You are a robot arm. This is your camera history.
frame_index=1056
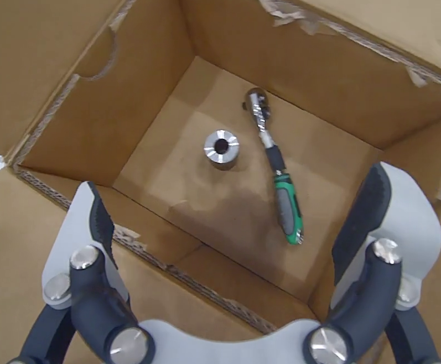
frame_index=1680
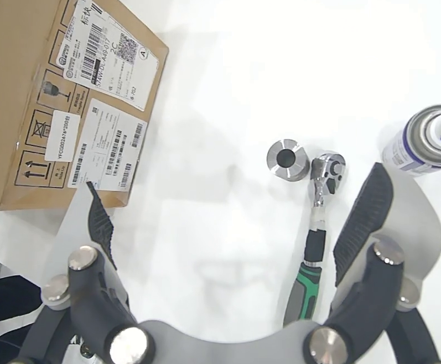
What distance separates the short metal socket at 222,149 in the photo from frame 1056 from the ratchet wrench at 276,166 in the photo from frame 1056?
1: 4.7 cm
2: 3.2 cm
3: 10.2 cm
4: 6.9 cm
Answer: 4
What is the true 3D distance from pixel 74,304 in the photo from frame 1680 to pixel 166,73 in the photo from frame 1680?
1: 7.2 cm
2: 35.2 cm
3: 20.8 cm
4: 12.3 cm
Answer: 2
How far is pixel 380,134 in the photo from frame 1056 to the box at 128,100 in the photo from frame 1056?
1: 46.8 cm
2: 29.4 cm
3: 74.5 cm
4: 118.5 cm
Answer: 2
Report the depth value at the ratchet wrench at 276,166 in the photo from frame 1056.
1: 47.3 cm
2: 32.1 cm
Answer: 2
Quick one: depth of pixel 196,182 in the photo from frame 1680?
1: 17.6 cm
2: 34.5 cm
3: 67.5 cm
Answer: 2
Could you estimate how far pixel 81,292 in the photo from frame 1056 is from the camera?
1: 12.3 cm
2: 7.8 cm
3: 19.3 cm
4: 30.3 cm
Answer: 2
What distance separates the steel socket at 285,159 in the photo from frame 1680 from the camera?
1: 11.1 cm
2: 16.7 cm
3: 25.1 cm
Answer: 3
